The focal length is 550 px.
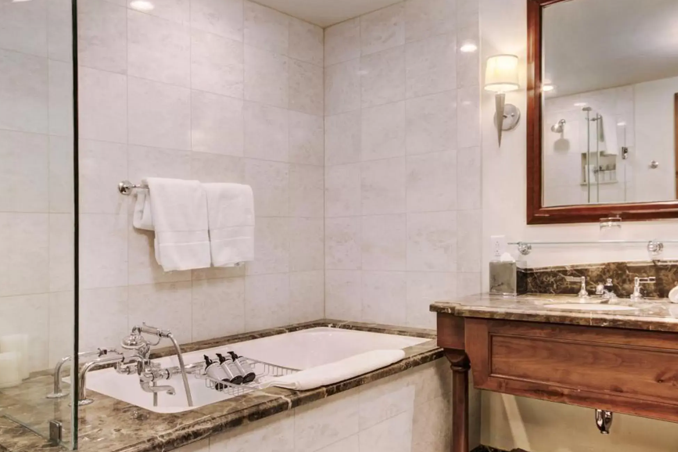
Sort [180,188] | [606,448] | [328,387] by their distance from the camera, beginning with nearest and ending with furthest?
[328,387] < [606,448] < [180,188]

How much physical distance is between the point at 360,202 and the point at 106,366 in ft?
4.69

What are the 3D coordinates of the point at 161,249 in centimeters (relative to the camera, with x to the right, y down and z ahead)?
(-72, 10, 240)

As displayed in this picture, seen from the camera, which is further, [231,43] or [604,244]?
[231,43]

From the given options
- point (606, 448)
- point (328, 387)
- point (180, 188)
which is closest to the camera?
point (328, 387)

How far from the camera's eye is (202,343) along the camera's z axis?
8.46 ft

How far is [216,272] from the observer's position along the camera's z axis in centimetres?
271

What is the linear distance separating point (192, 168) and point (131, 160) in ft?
0.89

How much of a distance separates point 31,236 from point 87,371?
0.66 m

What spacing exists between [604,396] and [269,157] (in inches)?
78.0

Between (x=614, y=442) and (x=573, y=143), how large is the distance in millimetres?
1212

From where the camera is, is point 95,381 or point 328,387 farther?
point 95,381

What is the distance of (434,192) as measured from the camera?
2.68m

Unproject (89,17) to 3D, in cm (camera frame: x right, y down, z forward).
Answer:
(-99, -84, 234)

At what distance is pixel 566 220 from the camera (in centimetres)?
220

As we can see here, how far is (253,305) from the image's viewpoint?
286 centimetres

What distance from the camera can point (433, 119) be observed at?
2673 millimetres

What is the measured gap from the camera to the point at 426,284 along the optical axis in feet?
8.90

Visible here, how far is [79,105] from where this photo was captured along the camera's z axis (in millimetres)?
2186

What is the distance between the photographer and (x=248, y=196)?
107 inches

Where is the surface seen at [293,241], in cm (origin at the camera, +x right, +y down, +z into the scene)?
(-24, 8, 305)

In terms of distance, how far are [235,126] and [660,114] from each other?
75.7 inches

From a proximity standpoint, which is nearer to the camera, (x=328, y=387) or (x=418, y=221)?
(x=328, y=387)
